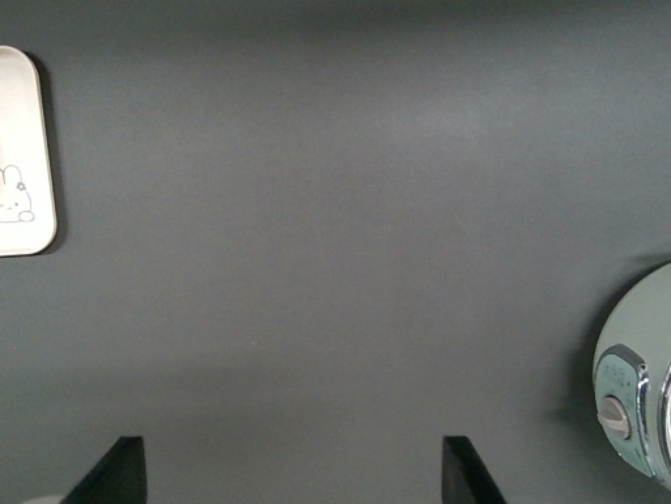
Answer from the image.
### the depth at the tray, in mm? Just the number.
543

